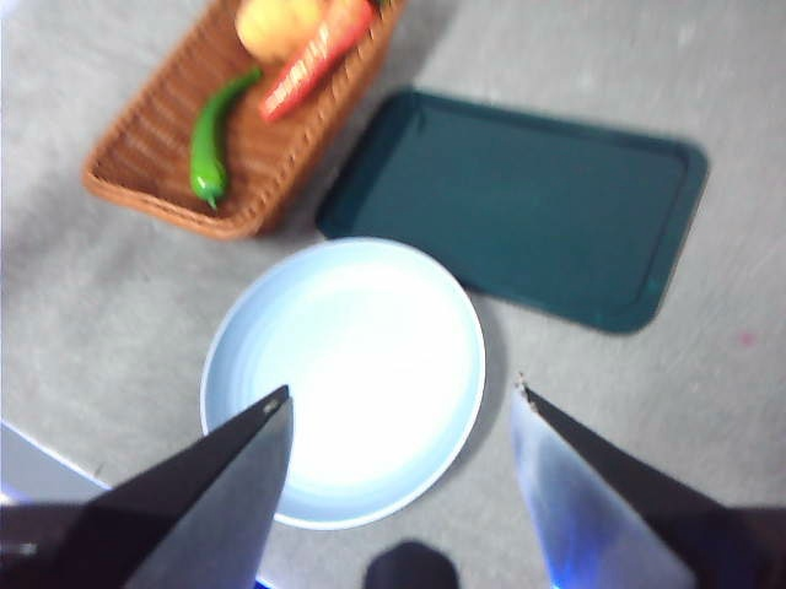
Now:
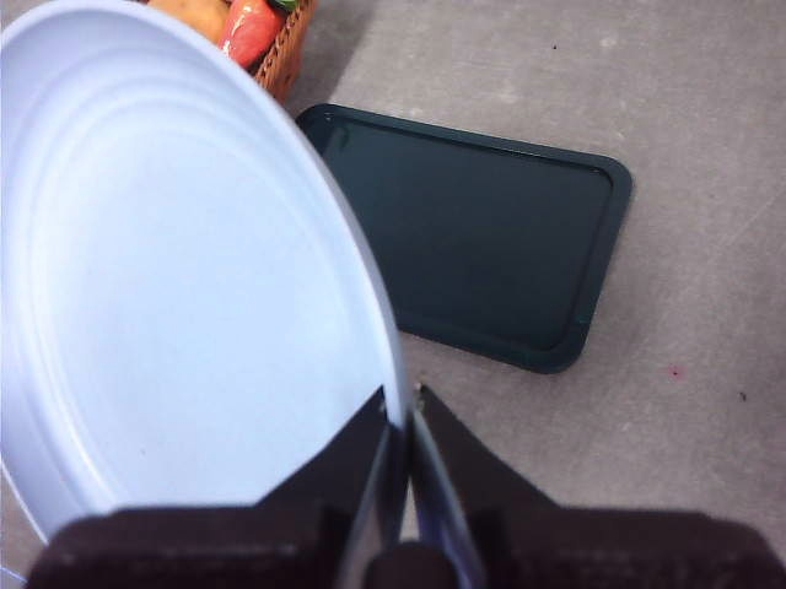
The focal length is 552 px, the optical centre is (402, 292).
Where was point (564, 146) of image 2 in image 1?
[640, 129]
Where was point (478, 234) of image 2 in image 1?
[553, 208]
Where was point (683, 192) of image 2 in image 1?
[758, 173]
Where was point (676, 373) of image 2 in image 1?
[746, 341]
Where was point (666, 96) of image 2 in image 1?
[742, 84]
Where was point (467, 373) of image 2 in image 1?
[539, 333]
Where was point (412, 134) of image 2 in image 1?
[492, 116]
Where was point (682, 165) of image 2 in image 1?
[757, 148]
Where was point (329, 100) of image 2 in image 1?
[414, 86]
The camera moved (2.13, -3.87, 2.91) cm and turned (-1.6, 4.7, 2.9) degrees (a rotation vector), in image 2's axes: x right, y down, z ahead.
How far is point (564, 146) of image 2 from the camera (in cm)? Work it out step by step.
Match in image 1: (640, 129)
Lens distortion: small
Corrected for the turn = (640, 129) rotated by (1.6, -4.7, -2.9) degrees = (581, 107)
Disparity in y = 107 - 146 = -39 px
Pixels from centre = 107 - 292 = -185 px
Depth = (focal length × move down - pixels from centre × move ahead) / disparity = (552 × (-3.87) - (-185) × 2.91) / (-39) = (-2136.24 - (-538.35)) / (-39) = -1597.89 / (-39) = 41.0 cm
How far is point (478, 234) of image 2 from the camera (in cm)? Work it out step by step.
Match in image 1: (553, 208)
Lens distortion: small
Corrected for the turn = (553, 208) rotated by (1.6, -4.7, -2.9) degrees = (501, 188)
Disparity in y = 188 - 234 = -46 px
Pixels from centre = 188 - 292 = -104 px
Depth = (focal length × move down - pixels from centre × move ahead) / disparity = (552 × (-3.87) - (-104) × 2.91) / (-46) = (-2136.24 - (-302.64)) / (-46) = -1833.6 / (-46) = 39.9 cm
